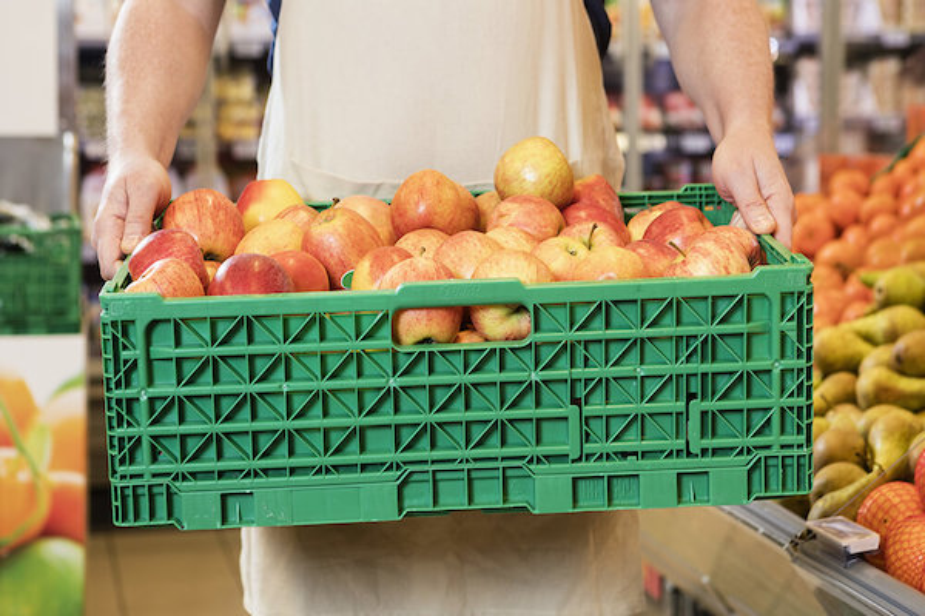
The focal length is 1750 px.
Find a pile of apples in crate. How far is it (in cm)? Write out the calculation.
Position in the image: (435, 244)
Opposite edges: (130, 257), (750, 234)
Span in pixels = sqrt((750 - 130)^2 + (257 - 234)^2) = 620 px
Physical span: about 57.2 cm
Depth = focal length * physical span / span in pixels = 1750 * 57.2 / 620 = 161.5 cm
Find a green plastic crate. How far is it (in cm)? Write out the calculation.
Position in the image: (464, 402)
Opposite edges: (107, 421), (810, 378)
Span in pixels = sqrt((810 - 107)^2 + (421 - 378)^2) = 704 px
Physical span: about 56.1 cm
Depth = focal length * physical span / span in pixels = 1750 * 56.1 / 704 = 139.5 cm
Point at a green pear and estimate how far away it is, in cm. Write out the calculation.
Position in the image: (847, 498)
Opposite edges: (807, 518), (882, 476)
Span in pixels = sqrt((882 - 807)^2 + (518 - 476)^2) = 86 px
Physical span: about 9.6 cm
Depth = focal length * physical span / span in pixels = 1750 * 9.6 / 86 = 195.3 cm
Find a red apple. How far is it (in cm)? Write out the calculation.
Position in the image: (507, 311)
Opposite edges: (494, 339), (520, 251)
Span in pixels = sqrt((520 - 494)^2 + (339 - 251)^2) = 92 px
Physical span: about 7.5 cm
Depth = focal length * physical span / span in pixels = 1750 * 7.5 / 92 = 142.7 cm
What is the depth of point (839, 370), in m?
2.330
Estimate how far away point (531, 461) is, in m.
1.412
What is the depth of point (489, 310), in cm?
142.9
